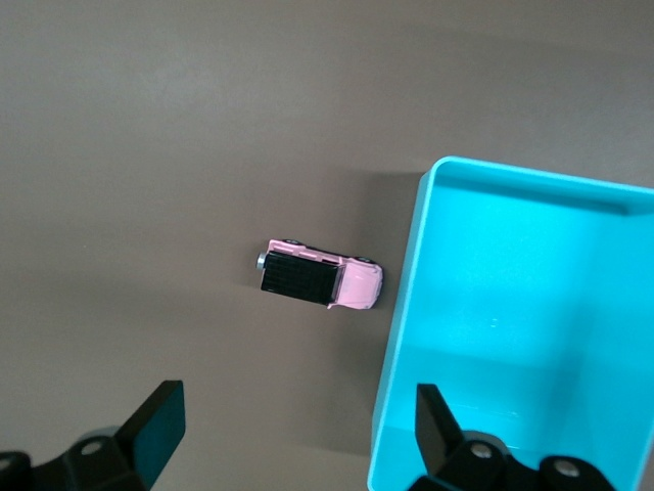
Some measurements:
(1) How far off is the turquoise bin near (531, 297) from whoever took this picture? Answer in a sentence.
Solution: Along the camera's viewing axis, the turquoise bin near (531, 297) is 425mm out.
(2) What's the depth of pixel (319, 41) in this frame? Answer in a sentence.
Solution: Pixel (319, 41) sits 394mm from the camera.
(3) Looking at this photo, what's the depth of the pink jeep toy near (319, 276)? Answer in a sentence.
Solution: The depth at the pink jeep toy near (319, 276) is 390mm.
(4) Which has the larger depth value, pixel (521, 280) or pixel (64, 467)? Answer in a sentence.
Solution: Ranking pixel (521, 280) and pixel (64, 467) by depth, the farther comes out as pixel (521, 280).
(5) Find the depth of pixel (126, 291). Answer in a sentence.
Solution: The distance from the camera to pixel (126, 291) comes out to 446mm.
